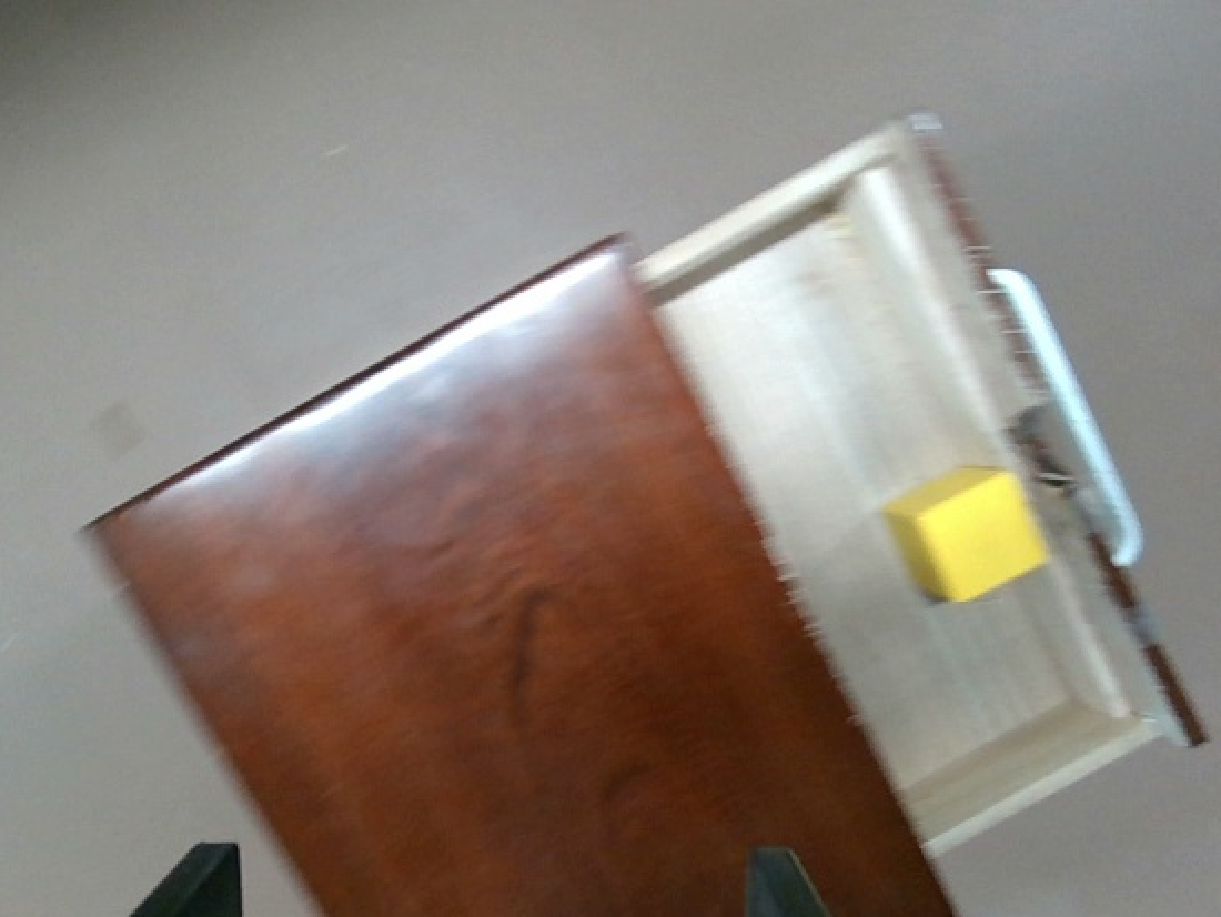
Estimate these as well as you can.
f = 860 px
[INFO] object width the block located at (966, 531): 6.3 cm
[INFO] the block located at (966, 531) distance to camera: 40.7 cm
